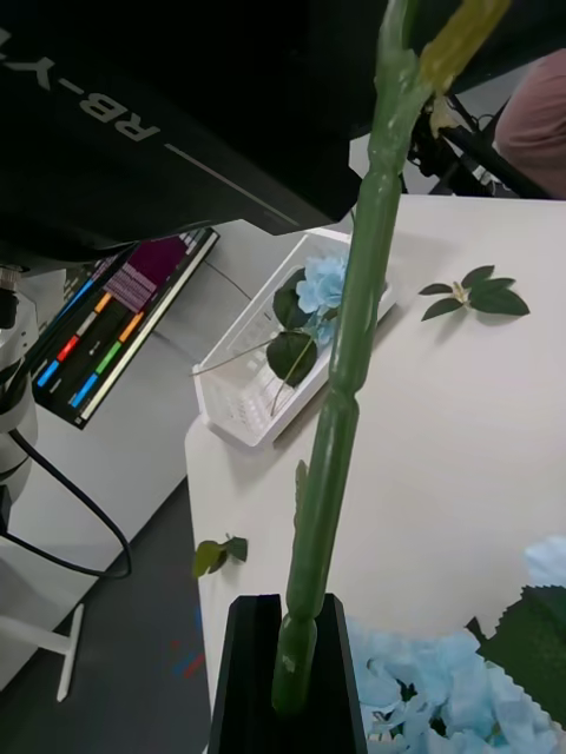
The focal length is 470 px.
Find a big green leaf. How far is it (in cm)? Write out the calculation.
Position in the image: (291, 359)
Edge pixels: (276, 373), (308, 336)
Span in pixels = √((308 - 276)² + (373 - 336)²) = 49 px
True span ≈ 8.5 cm
Distance from the camera = focal length × true span / span in pixels = 470 × 8.5 / 49 = 81.5 cm
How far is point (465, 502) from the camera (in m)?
0.43
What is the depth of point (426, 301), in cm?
66.8
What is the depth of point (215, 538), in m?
0.74
